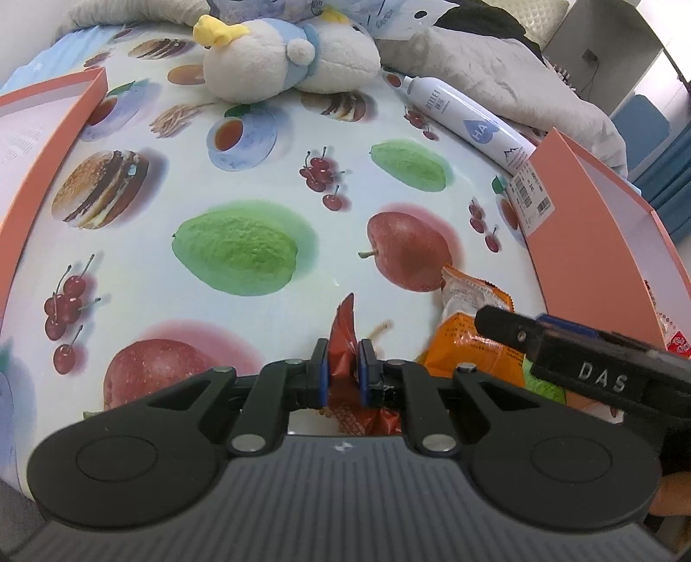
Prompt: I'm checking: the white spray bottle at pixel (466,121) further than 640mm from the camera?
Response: No

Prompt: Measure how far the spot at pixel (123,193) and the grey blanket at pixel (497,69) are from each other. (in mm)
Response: 697mm

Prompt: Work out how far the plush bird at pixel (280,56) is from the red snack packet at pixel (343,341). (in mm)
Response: 281mm

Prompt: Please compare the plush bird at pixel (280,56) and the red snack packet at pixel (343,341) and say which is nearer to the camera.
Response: The red snack packet

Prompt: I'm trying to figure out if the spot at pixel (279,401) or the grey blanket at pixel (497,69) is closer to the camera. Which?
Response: The spot at pixel (279,401)

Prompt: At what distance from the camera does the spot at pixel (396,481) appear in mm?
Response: 49mm

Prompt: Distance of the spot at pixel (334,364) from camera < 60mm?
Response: No

